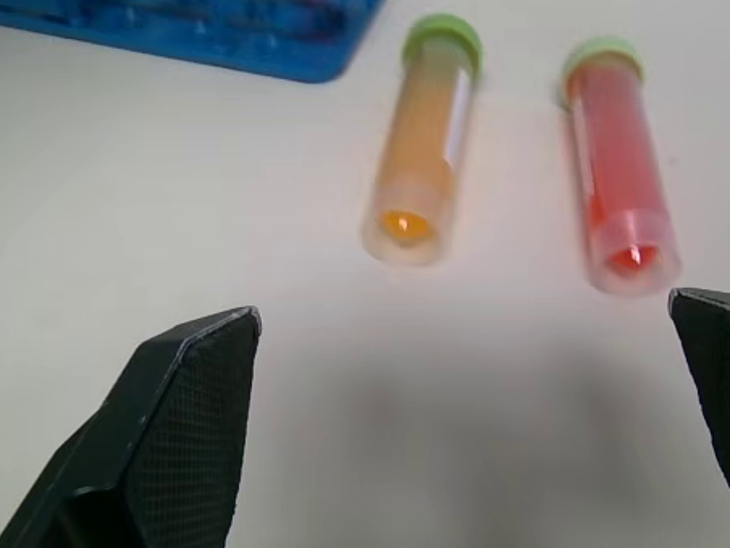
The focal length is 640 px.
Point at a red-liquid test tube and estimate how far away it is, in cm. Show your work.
Position in the image: (632, 251)
Endpoints: (581, 174), (655, 159)
Span in pixels = √((655 − 581)² + (174 − 159)²) = 76 px
Physical span ≈ 2.6 cm
Depth = focal length × physical span / span in pixels = 640 × 2.6 / 76 = 21.9 cm
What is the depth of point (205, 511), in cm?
7.7
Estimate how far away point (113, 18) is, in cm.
28.0
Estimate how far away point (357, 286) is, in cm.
20.5
